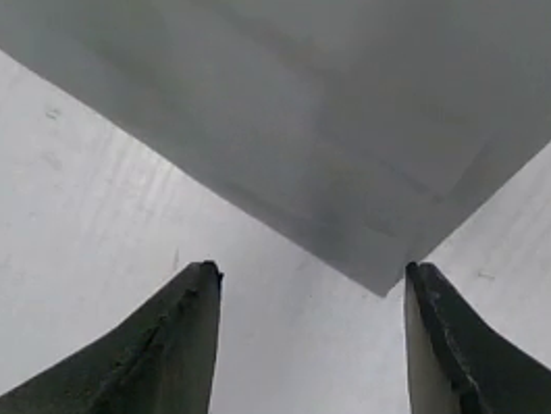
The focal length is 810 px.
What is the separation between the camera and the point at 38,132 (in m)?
0.211

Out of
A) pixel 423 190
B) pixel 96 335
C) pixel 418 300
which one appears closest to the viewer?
pixel 418 300

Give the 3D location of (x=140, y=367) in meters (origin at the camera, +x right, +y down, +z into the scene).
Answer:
(-0.015, 0.018, 0.097)

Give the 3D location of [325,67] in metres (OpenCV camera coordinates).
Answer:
(0.012, -0.034, 0.195)

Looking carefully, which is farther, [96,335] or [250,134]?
[96,335]

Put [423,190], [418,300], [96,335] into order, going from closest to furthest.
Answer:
[418,300]
[423,190]
[96,335]

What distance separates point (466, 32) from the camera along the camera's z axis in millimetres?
187

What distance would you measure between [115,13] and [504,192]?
105mm

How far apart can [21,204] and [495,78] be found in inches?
4.95

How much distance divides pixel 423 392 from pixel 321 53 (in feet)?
0.341

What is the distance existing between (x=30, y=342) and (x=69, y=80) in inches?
2.94

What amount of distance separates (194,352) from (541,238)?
11.4 centimetres

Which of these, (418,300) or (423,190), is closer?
(418,300)

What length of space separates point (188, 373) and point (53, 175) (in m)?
0.112

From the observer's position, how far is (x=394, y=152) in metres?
0.200

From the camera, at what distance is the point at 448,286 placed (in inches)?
5.01

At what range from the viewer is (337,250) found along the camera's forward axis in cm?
21.0

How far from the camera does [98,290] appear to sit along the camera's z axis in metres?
0.224

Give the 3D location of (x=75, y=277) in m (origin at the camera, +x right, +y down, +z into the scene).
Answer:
(-0.052, 0.018, 0.224)

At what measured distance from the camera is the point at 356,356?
0.721 ft

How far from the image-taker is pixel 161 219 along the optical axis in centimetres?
21.5

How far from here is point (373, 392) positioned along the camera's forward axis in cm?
22.2
